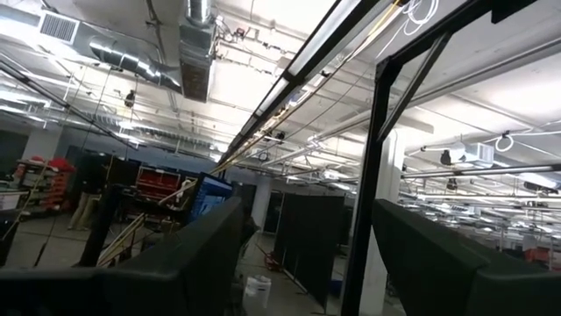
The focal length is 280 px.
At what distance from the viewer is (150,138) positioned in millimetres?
4889

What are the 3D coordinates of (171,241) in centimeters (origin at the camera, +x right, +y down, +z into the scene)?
(-2.8, 2.0, 7.0)

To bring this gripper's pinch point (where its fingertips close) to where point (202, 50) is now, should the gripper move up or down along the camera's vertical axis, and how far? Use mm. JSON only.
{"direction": "up", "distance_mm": 1020}

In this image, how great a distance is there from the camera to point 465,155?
12.854 feet

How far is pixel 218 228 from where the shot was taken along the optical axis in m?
0.078

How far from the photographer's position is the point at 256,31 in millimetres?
2575

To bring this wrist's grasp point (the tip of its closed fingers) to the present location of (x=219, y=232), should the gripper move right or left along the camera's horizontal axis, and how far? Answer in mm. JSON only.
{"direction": "left", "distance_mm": 27}

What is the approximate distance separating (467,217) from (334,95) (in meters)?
3.411

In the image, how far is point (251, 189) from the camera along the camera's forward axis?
511.5cm

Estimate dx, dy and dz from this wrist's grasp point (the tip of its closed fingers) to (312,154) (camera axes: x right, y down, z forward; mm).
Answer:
(514, -120, 4965)

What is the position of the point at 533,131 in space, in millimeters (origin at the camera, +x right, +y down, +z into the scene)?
(2914, -341, 3269)

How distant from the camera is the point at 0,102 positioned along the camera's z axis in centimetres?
429.3

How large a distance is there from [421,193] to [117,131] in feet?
17.496

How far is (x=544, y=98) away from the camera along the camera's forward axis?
268.6 cm

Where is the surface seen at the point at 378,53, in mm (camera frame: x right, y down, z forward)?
(835, -934, 2481)

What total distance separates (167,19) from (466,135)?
3923 millimetres

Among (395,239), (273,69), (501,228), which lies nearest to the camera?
(395,239)

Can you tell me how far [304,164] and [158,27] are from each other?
3.206 meters

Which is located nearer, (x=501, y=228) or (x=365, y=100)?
(x=365, y=100)

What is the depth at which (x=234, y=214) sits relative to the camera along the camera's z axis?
3.58 inches

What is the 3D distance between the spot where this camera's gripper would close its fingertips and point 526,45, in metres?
2.680

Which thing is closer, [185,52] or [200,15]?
[200,15]

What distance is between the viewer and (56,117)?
4.572m

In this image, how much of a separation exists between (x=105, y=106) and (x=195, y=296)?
5.683m

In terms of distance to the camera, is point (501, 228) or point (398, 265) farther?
point (501, 228)

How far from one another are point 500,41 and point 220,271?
2.675m

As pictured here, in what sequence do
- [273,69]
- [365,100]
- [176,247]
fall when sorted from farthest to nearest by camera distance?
1. [365,100]
2. [273,69]
3. [176,247]
